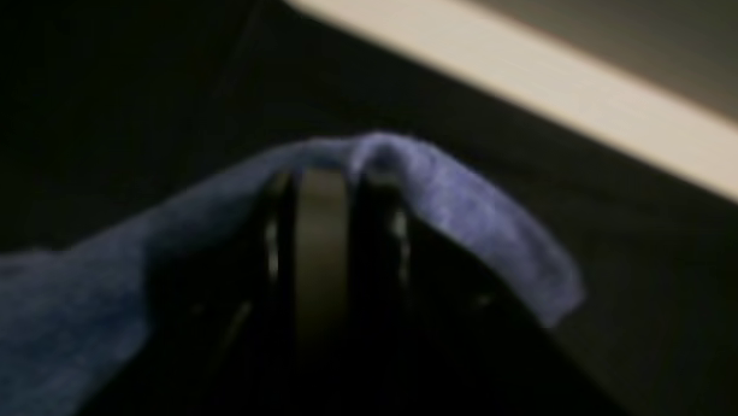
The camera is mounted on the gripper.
> I need to know: is point (685, 50) over 27 inches from the camera?
No
> Which is nearest the camera out of point (47, 148) and point (249, 63)?
Point (47, 148) sits closer.
> Given 20 inches, is point (133, 103) nearer the camera than that?
Yes
> What's the distance to point (402, 112) from the camera position?
Close to 14 inches.
> Compute the depth of point (184, 25) in camera coordinates.
Roughly 13 inches.
> i need the depth for point (651, 13)
Roughly 15 inches.
